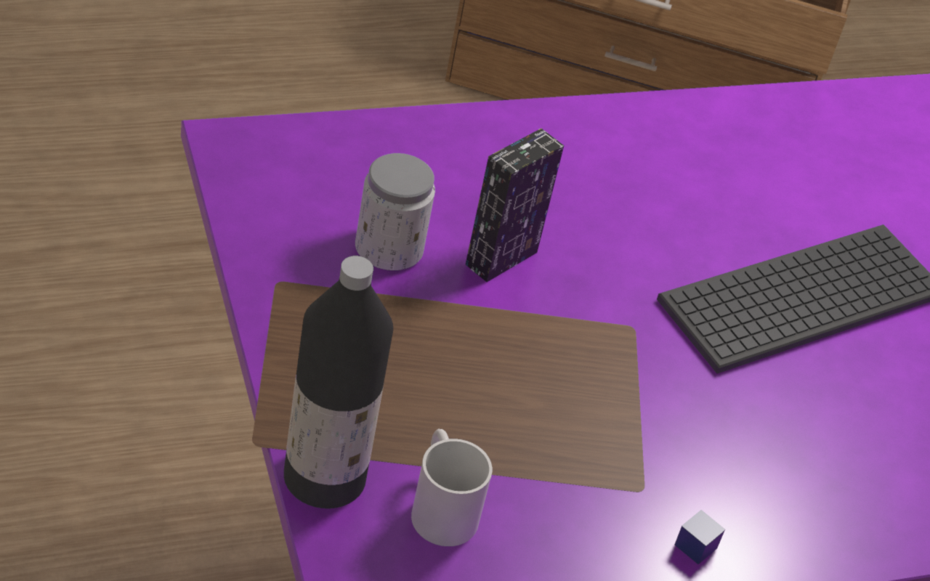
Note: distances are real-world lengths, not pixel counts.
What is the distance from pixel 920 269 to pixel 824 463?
0.365 metres

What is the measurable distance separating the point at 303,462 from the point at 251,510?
121.6 centimetres

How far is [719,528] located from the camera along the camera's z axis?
187.1cm

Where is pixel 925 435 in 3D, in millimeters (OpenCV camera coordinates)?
(534, 168, 2060)

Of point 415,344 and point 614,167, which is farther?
point 614,167

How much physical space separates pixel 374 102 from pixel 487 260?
5.769ft

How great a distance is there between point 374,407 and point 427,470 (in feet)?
0.372

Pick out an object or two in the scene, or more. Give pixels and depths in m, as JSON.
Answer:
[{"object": "jar", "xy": [395, 211], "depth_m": 2.044}, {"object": "block", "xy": [700, 537], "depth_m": 1.859}]

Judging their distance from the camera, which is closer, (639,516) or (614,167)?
(639,516)

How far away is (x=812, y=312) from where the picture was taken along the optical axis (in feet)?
7.067

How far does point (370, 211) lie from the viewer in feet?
6.768

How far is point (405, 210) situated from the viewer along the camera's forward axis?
204.3 centimetres

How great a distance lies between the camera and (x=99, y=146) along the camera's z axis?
11.747 ft

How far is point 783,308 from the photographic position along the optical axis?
2151 millimetres

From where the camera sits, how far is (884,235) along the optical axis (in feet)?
7.470

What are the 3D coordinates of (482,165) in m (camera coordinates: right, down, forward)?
(0.022, -0.160, 2.279)

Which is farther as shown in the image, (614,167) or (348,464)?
(614,167)

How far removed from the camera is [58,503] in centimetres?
294.6
